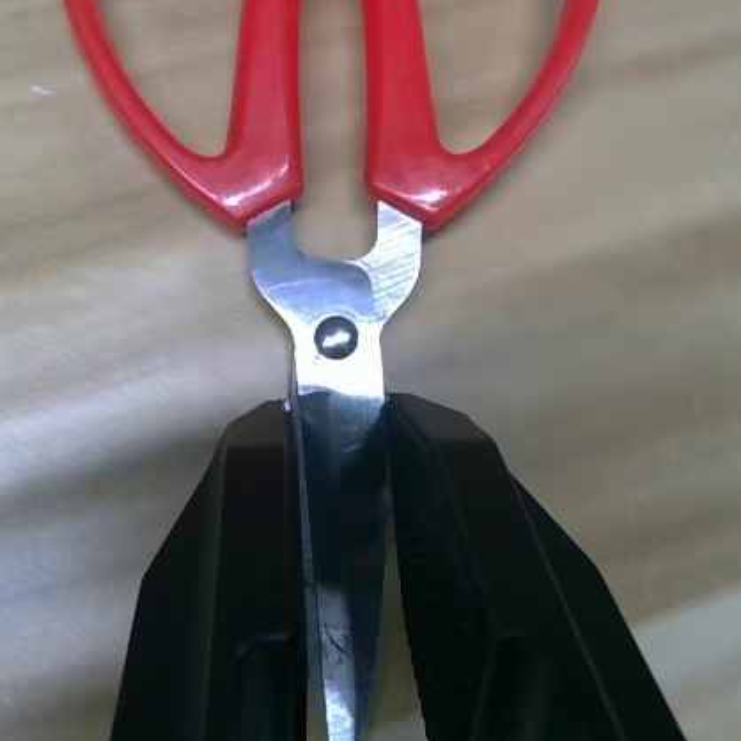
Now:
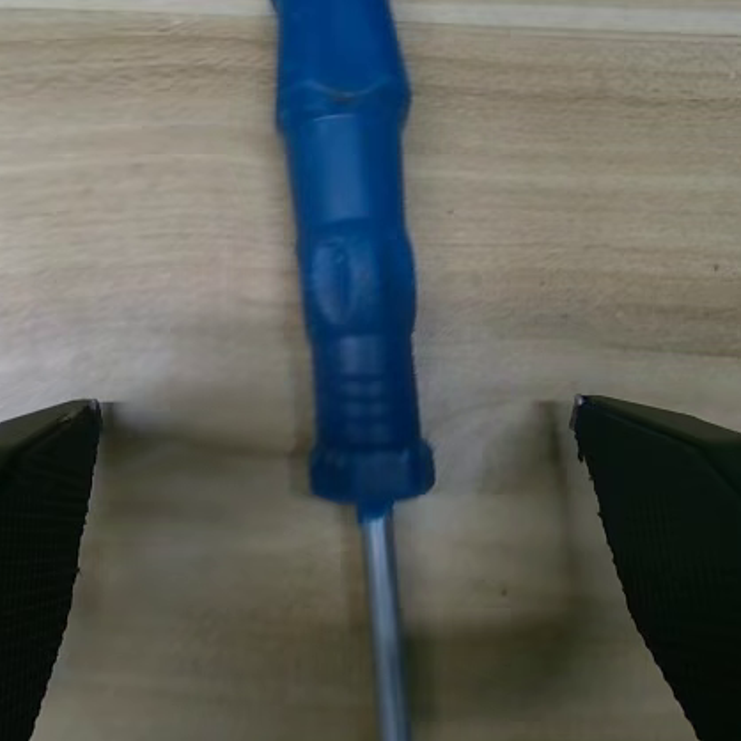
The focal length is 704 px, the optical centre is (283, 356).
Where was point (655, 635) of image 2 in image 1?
on the gripper
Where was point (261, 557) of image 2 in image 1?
out of view
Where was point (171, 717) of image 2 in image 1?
out of view
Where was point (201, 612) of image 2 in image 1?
out of view
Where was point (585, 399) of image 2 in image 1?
on the gripper
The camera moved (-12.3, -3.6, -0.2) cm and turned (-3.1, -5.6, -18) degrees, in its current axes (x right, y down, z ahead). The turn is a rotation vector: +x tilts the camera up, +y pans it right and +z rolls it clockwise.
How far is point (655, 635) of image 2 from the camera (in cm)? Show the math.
Same point in image 1: it moves with the camera, so can't triangulate
Estimated depth ≈ 8.2 cm
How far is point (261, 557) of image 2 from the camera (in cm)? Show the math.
Same point in image 1: out of view, so can't triangulate
Estimated depth ≈ 10.7 cm
